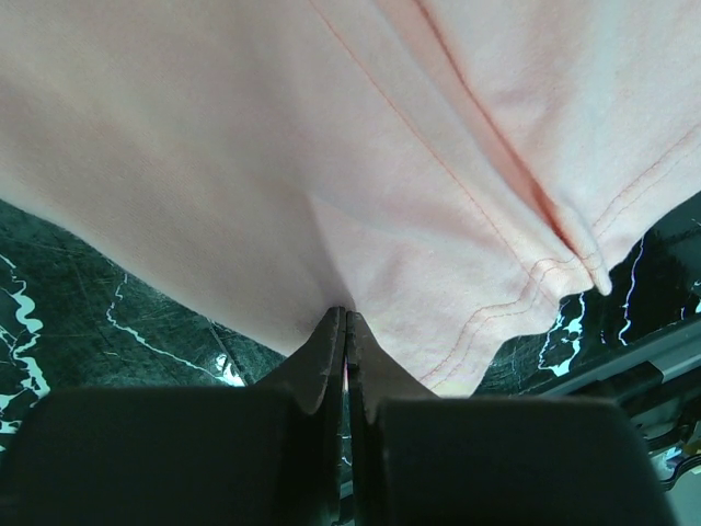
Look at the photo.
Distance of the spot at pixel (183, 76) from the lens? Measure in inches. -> 3.8 in.
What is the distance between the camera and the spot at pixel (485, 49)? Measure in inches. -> 4.4 in.
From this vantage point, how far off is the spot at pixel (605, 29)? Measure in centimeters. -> 11.8 cm.
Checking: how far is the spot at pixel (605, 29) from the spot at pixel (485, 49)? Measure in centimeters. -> 3.7 cm.
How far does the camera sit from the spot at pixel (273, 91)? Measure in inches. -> 4.1 in.
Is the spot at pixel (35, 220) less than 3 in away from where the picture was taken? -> No.
